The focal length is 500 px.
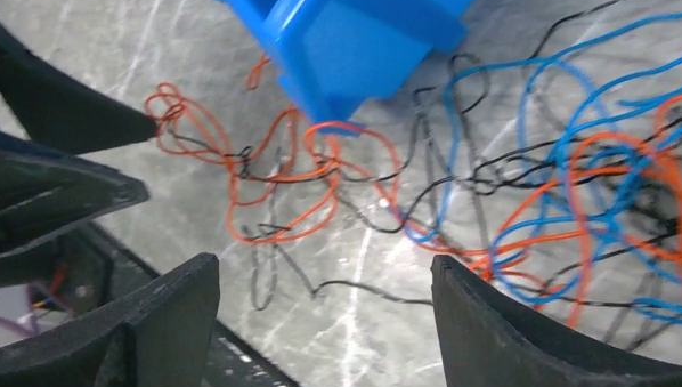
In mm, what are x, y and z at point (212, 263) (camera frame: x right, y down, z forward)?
(-37, 20, 142)

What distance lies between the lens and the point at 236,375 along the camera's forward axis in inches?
13.83

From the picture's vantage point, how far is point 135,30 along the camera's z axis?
41.5 cm

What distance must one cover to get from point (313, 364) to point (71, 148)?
0.667 feet

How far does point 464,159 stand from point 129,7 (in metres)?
0.33

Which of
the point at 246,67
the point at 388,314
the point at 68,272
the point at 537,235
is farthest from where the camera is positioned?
the point at 68,272

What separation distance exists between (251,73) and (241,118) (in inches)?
1.22

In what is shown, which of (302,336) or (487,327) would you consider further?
(302,336)

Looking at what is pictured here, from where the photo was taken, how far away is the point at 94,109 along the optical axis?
29.6cm

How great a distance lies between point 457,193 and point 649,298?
9.5cm

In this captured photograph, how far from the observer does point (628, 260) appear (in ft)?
0.68

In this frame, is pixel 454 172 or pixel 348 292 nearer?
pixel 454 172

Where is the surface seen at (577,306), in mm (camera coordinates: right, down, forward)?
(106, 51, 219)

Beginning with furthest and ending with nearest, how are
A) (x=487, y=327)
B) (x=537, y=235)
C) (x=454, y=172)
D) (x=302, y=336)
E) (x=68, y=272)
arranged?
(x=68, y=272)
(x=302, y=336)
(x=454, y=172)
(x=537, y=235)
(x=487, y=327)

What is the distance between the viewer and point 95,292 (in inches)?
17.50

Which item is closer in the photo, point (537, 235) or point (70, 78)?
point (537, 235)

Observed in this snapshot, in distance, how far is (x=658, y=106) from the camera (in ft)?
0.66

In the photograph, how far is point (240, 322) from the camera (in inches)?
13.76

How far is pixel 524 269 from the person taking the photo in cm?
23.3

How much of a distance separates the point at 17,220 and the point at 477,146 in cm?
23.2

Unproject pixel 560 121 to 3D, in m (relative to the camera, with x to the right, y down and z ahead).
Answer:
(0.099, -0.032, 0.222)

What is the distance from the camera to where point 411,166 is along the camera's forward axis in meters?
0.27

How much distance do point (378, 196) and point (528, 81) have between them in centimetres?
9.9
